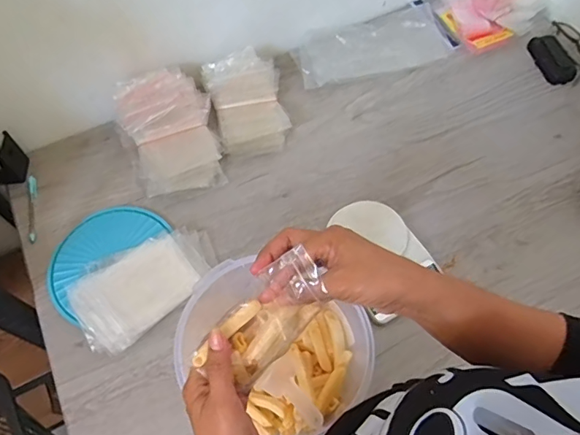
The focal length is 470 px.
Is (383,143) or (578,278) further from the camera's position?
(383,143)

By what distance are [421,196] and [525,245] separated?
0.176m

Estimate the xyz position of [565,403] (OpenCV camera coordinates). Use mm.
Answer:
(151, 103, 264)

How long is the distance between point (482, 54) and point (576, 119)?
208 millimetres

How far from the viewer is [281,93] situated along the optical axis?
887mm

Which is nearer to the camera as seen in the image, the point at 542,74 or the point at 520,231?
the point at 520,231

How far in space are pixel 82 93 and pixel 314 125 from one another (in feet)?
1.343

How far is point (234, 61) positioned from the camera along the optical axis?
84.7 centimetres

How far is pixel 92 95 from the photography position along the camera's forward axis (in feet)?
2.614

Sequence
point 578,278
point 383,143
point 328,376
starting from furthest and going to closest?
point 383,143 > point 578,278 > point 328,376

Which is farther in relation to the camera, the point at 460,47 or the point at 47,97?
the point at 460,47

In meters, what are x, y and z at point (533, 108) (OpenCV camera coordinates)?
(0.446, -0.199, 0.903)

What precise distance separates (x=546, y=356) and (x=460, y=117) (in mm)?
594

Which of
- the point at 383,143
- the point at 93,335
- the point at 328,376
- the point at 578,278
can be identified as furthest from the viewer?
the point at 383,143

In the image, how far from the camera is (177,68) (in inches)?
32.53

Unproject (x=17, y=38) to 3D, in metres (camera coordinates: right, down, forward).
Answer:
(-0.415, -0.272, 0.693)

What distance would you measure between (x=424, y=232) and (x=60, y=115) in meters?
0.656

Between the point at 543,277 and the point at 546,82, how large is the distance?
40.1 cm

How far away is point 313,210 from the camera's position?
2.576ft

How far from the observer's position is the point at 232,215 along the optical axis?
0.788m

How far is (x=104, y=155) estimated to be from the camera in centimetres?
83.7

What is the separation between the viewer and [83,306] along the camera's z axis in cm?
64.7

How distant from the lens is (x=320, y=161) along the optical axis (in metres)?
0.850
